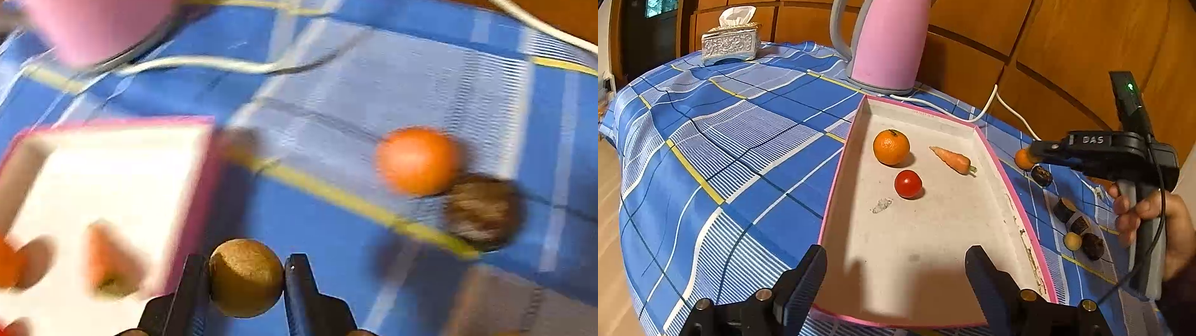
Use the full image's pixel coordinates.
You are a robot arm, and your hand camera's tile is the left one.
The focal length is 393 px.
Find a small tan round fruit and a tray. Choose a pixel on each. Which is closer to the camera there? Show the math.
Small tan round fruit: pixel (245, 287), depth ≈ 11.1 cm
Tray: pixel (204, 187), depth ≈ 22.1 cm
Comparison: 11.1 < 22.1
Closer: small tan round fruit
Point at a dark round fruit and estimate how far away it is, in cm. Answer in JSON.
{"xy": [483, 211], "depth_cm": 16.3}
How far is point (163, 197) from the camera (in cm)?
24.0
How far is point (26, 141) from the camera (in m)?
0.298
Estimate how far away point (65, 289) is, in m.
0.218
